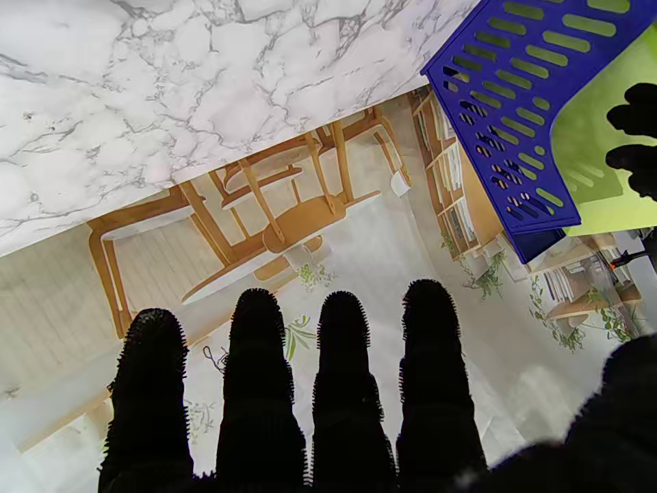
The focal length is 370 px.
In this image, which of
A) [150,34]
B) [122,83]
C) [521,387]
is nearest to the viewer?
[150,34]

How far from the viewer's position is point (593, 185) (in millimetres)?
445

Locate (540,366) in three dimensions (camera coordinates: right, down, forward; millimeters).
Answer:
(510, 288, 872)

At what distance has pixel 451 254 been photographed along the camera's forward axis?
2.765ft

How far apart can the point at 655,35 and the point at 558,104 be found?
8.6 centimetres

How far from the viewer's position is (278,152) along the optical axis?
624mm

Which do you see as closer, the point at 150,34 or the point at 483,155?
the point at 150,34

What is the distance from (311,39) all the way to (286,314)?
423mm

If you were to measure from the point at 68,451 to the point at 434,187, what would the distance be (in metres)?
0.754

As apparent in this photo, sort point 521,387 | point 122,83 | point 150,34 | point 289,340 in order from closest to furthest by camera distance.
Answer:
point 150,34, point 122,83, point 289,340, point 521,387

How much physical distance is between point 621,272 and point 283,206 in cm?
114.8

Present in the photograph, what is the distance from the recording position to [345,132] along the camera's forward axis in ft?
2.225

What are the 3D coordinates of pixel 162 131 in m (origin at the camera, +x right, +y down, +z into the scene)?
(-0.128, -0.089, 0.294)

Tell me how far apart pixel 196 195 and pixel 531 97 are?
0.454 m

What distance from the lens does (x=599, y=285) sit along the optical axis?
1052mm

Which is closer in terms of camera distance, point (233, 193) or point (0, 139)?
point (0, 139)

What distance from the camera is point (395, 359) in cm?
67.3

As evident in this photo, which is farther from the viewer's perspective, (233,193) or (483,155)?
(233,193)

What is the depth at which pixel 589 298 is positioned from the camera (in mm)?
1009

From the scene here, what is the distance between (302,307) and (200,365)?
179mm

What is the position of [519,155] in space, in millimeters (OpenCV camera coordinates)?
(225, -107, 432)

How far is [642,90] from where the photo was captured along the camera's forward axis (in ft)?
0.912

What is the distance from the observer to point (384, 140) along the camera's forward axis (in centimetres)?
72.3
